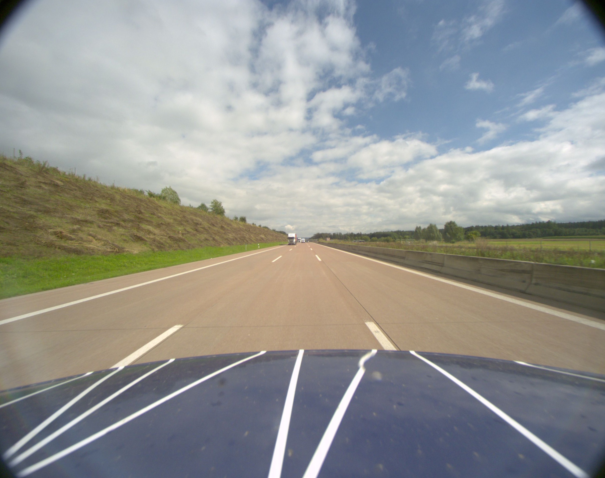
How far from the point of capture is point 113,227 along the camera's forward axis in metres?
19.7

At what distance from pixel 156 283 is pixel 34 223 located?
484 inches

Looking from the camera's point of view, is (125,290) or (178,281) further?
(178,281)

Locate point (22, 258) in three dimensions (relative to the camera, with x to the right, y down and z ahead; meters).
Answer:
(-14.36, 1.01, 11.02)

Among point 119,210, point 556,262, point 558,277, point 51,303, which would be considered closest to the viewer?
point 558,277

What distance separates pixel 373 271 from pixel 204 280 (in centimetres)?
810

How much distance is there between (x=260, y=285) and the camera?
813cm

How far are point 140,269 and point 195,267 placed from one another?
3134 millimetres

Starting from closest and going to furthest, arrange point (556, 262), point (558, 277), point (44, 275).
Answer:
point (558, 277)
point (556, 262)
point (44, 275)

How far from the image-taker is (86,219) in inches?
717

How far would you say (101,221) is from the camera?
63.6 ft

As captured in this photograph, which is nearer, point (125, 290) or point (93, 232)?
point (125, 290)

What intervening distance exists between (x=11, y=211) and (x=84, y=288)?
38.4 feet

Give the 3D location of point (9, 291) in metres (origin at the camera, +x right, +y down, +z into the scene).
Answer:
(-11.77, 2.11, 8.60)

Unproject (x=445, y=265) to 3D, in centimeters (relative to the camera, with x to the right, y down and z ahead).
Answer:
(599, 113, 904)

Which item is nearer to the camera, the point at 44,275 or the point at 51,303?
the point at 51,303

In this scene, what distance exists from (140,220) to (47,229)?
36.0 feet

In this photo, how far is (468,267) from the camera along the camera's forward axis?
25.5 feet

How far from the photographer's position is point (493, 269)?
6726mm

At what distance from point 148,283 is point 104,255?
31.5 feet

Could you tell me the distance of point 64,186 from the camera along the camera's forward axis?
21.5 metres

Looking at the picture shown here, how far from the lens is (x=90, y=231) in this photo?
17153 mm

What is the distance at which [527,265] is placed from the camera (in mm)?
6229
